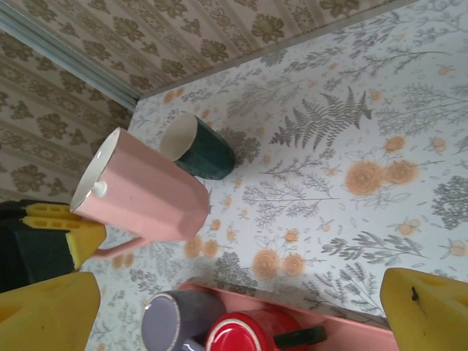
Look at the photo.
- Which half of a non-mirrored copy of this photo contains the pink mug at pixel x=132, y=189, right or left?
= left
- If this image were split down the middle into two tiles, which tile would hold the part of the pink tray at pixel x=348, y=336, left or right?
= right
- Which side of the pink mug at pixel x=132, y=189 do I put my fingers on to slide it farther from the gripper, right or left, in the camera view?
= right
